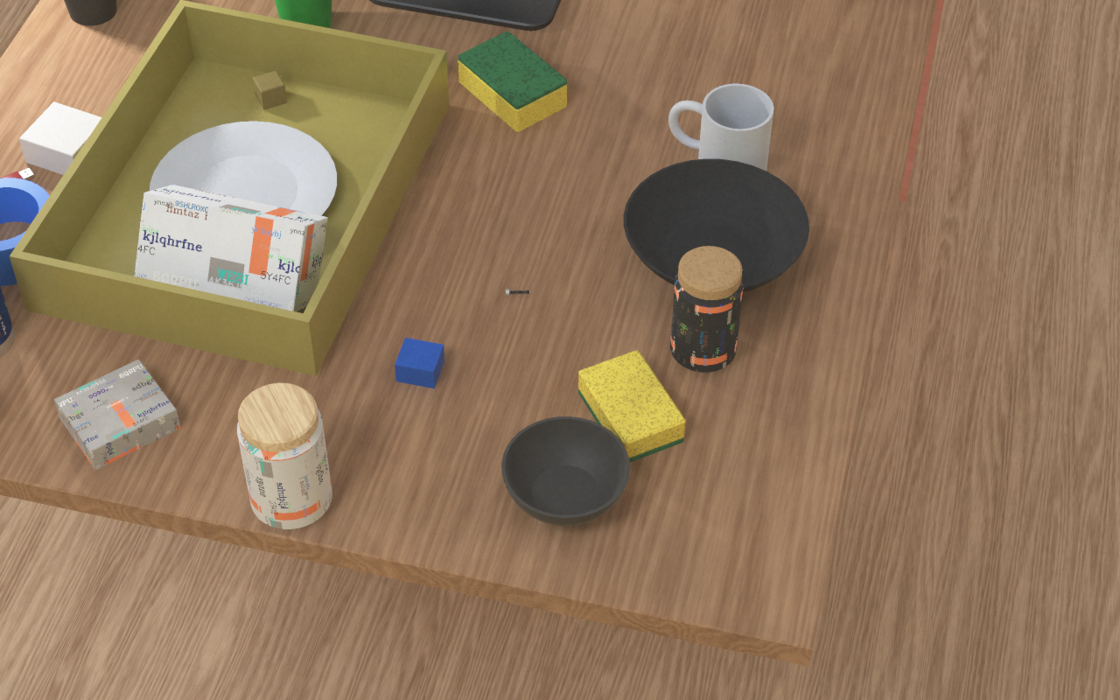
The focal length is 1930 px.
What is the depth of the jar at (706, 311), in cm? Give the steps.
Actual span ≈ 12.3 cm
Edges: (702, 372), (711, 246)
Span in the image = √((711 - 702)² + (372 - 246)²) = 126 px
Distance = focal length · actual span / span in the image = 1930 · 12.3 / 126 = 188.4 cm
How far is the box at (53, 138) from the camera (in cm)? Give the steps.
Actual span ≈ 7.0 cm
Edges: (36, 164), (73, 108)
Span in the image = √((73 - 36)² + (164 - 108)²) = 67 px
Distance = focal length · actual span / span in the image = 1930 · 7.0 / 67 = 201.6 cm
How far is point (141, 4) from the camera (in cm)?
217.9
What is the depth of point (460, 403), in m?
1.792
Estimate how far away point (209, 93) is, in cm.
207.5
